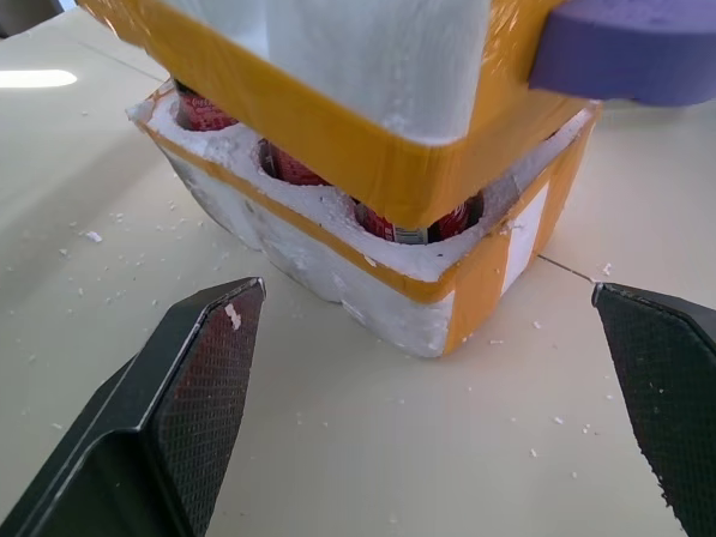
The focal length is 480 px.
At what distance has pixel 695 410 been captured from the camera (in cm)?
6.9

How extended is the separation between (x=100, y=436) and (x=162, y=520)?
0.67 inches

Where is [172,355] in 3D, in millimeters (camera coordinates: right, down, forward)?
(-26, 12, 67)

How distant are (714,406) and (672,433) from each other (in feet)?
0.04

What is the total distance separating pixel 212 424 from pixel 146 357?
0.01 m

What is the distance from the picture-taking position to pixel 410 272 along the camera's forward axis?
19.3 centimetres

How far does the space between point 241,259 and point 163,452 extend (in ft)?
0.96

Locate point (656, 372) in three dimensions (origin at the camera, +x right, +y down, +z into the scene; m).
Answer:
(0.050, 0.018, 0.079)

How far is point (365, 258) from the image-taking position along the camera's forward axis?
0.20 metres

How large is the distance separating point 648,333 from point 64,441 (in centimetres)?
9.0

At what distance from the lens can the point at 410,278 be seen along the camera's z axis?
0.631 feet

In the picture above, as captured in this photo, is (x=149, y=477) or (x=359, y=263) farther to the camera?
(x=359, y=263)

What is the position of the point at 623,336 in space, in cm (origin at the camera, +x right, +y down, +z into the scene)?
(5.1, 1.3, 9.1)

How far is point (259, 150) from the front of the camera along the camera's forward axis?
0.24 metres

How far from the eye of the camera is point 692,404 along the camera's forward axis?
2.73 inches

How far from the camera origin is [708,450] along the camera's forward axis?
0.216ft

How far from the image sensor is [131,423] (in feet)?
0.19

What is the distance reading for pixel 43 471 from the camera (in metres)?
0.05
